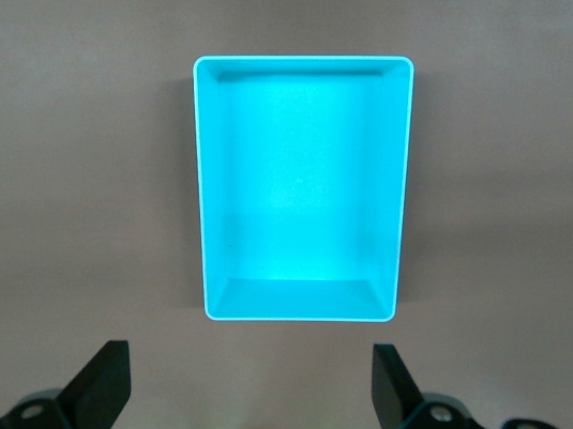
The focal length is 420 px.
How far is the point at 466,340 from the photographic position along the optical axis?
2.146ft

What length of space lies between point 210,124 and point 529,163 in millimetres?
441

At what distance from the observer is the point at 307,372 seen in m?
0.673

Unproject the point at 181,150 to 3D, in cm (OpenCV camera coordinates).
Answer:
(-14.6, -9.0, 57.3)

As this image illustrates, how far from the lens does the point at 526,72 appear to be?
54.2 cm

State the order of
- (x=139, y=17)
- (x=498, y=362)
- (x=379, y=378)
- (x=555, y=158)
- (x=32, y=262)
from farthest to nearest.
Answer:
(x=498, y=362), (x=32, y=262), (x=555, y=158), (x=139, y=17), (x=379, y=378)

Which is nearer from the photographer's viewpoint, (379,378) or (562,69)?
(379,378)

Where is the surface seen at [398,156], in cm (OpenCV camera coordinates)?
(13.4, -6.9, 49.5)

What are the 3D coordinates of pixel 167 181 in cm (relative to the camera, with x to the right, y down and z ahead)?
(-16.9, -4.7, 58.6)

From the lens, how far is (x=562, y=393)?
68.0cm

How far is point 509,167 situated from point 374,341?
327 millimetres

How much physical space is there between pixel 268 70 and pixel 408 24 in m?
0.191

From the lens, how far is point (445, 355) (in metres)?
0.662

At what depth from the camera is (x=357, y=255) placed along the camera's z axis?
2.013ft

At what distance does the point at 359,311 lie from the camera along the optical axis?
545mm

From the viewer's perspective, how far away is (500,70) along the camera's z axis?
541 mm

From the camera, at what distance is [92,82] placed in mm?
548

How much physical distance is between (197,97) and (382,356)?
0.395 meters

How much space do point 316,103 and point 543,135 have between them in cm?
31.5

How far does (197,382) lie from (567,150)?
0.654 metres

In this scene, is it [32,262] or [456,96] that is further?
[32,262]

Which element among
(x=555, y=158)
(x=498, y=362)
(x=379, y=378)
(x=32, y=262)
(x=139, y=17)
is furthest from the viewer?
(x=498, y=362)
